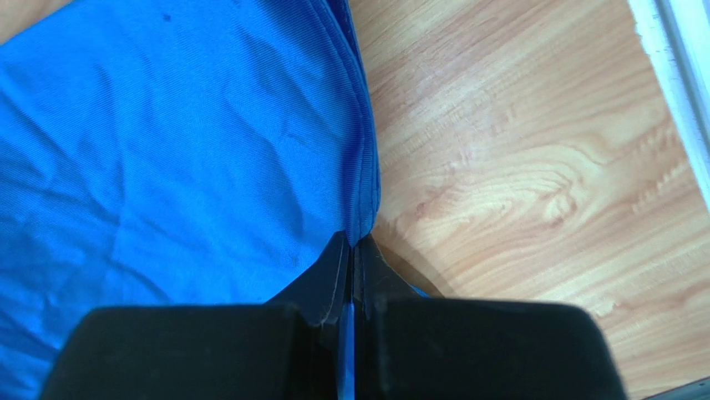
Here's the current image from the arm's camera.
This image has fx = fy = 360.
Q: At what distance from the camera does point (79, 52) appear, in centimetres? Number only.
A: 13.3
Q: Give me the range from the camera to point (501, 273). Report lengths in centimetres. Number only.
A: 18.0
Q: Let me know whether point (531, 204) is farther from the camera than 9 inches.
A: no
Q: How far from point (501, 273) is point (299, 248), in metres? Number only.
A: 0.102
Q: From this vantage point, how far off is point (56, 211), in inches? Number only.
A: 6.6
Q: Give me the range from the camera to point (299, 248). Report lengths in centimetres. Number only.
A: 17.0
